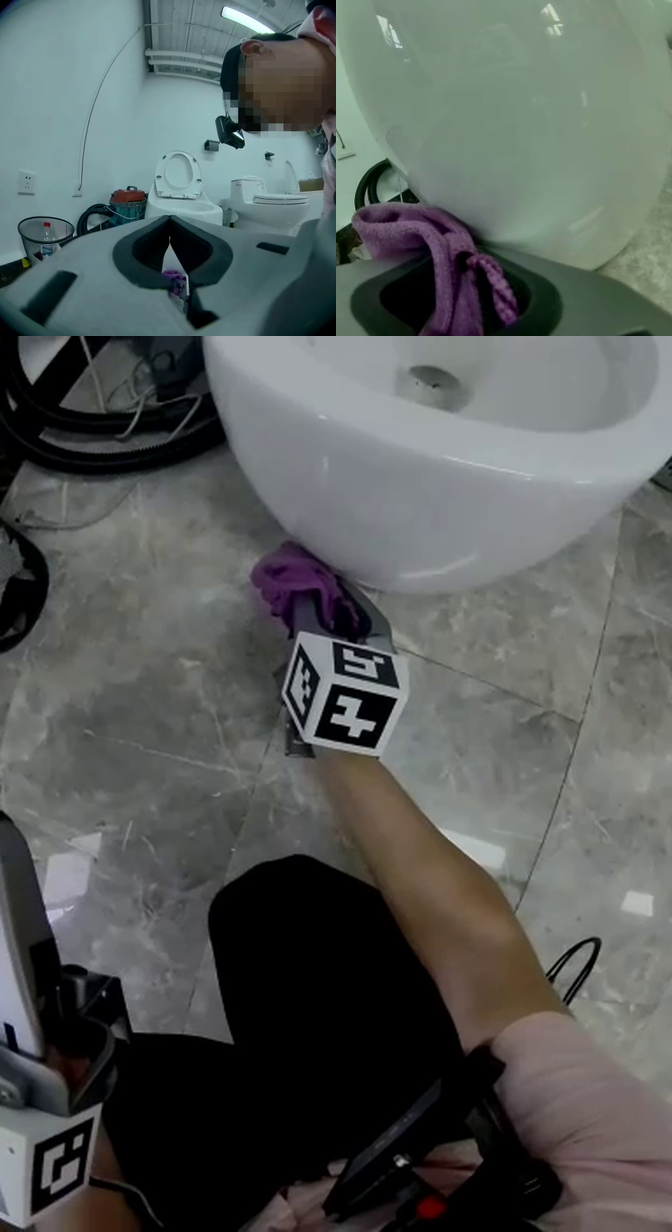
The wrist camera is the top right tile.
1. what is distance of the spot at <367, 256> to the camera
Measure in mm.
302 millimetres from the camera.
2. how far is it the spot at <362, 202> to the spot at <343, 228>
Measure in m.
~0.134 metres
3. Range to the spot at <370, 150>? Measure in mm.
That's 535 millimetres.
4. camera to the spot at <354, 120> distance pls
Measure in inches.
Roughly 18.7 inches from the viewpoint.
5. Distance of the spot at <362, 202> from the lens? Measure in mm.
It's 393 millimetres away.
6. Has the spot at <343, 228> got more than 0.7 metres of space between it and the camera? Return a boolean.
false
